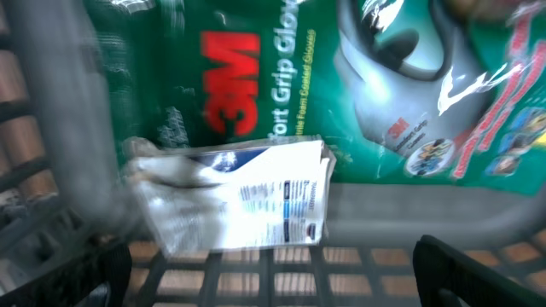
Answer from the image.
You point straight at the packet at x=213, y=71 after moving 3cm to the left and 4cm up.
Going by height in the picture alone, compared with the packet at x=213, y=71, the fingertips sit lower.
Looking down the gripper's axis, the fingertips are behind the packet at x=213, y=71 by 10cm.
